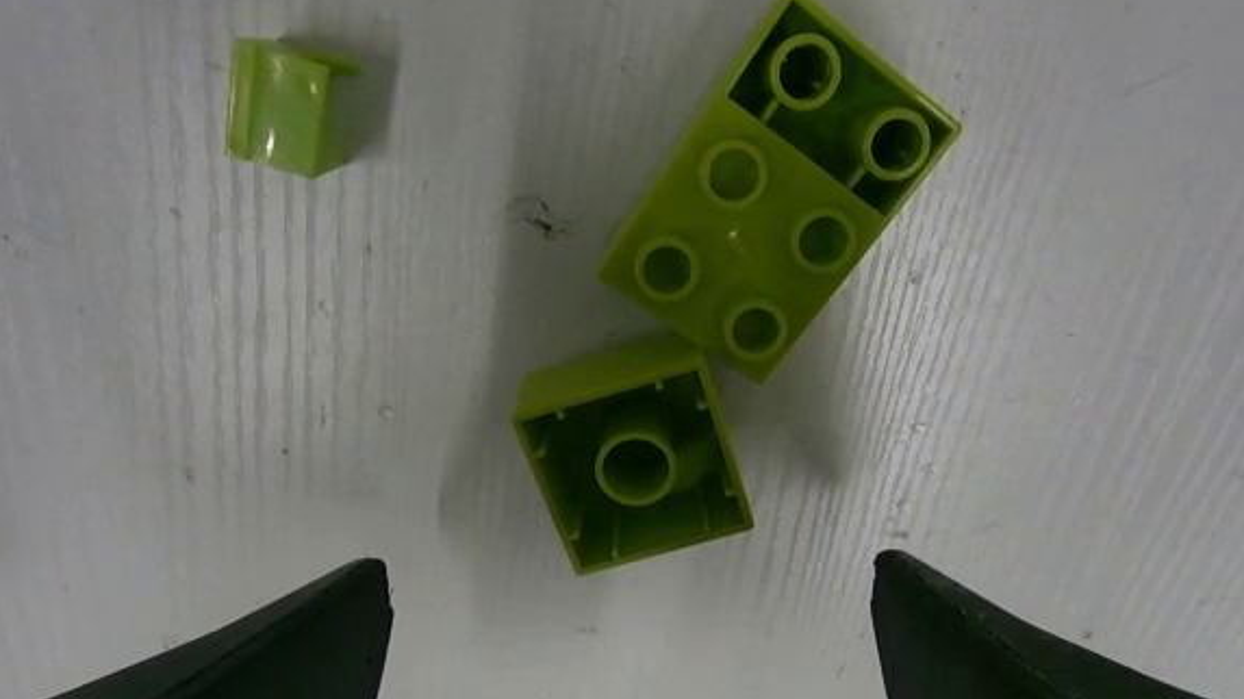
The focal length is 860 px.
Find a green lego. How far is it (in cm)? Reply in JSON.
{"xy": [817, 142], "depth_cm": 12.2}
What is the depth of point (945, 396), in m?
0.157
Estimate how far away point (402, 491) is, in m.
0.163
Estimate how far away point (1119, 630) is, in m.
0.182
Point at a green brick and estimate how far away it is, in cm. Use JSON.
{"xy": [276, 105], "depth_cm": 11.9}
